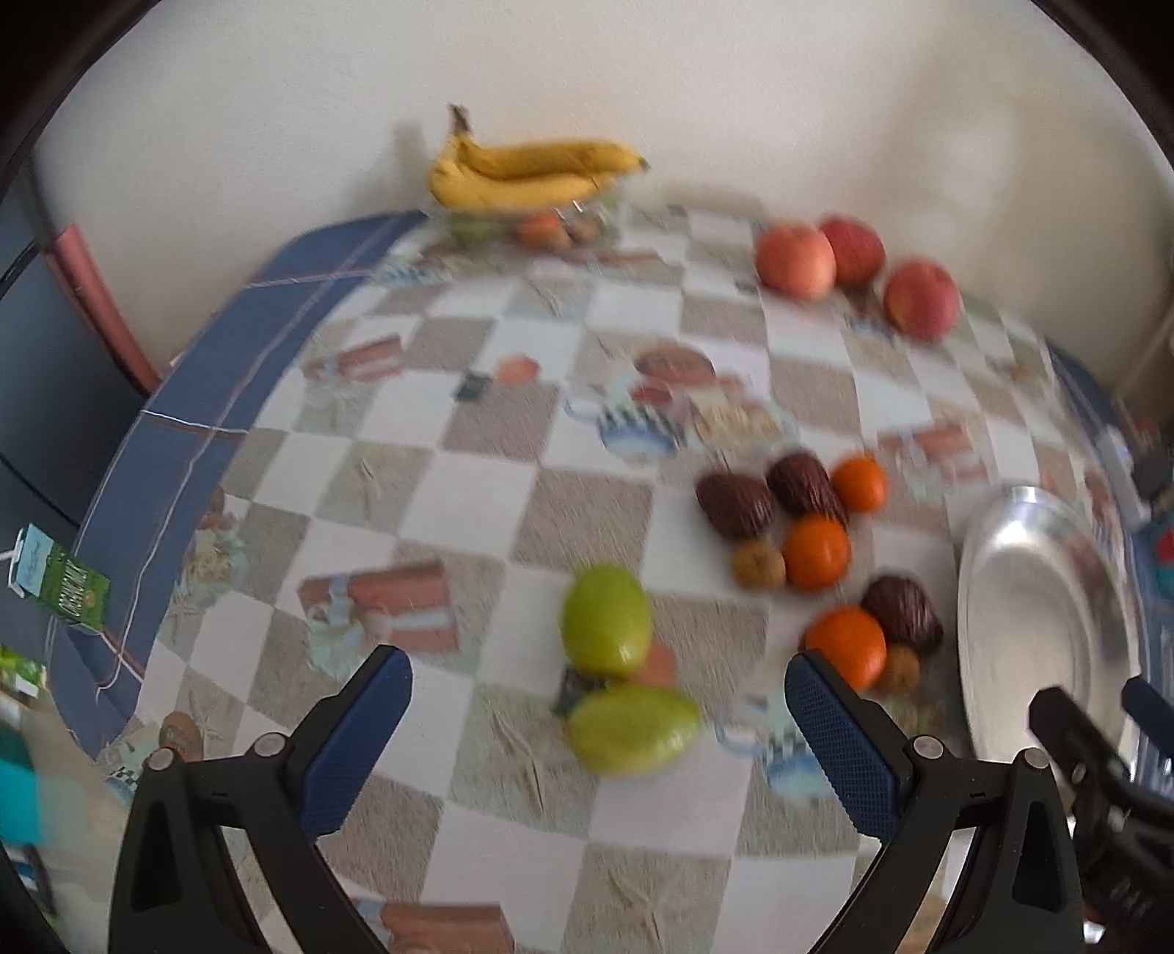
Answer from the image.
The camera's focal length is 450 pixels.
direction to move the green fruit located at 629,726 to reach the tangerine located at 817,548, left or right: right
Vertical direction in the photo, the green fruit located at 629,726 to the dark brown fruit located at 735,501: up.
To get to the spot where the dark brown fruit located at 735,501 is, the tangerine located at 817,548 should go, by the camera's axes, 1.4 inches left, 0.8 inches up and 0.5 inches forward.
